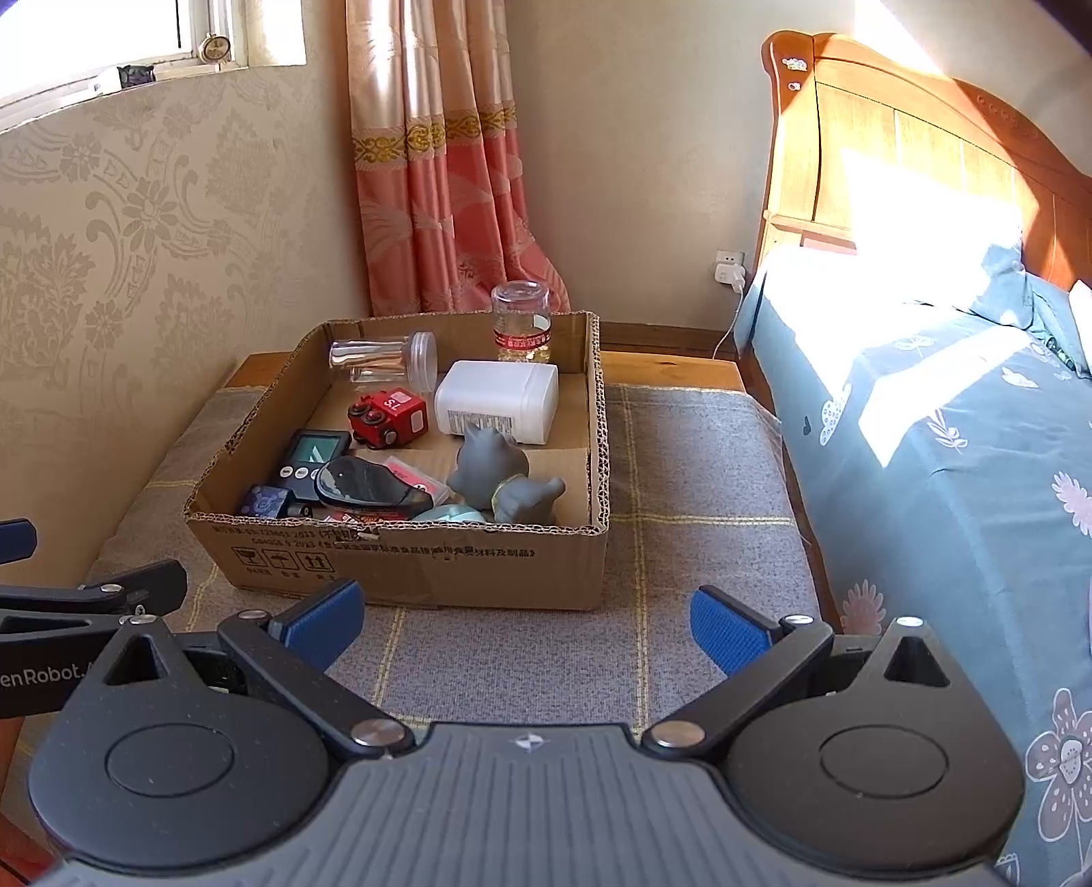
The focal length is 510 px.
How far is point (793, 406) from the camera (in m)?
0.975
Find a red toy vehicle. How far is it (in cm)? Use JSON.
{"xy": [384, 420], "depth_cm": 36.9}
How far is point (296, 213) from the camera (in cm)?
62.5
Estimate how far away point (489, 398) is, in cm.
36.5
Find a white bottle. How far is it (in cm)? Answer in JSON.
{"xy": [513, 398], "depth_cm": 36.1}
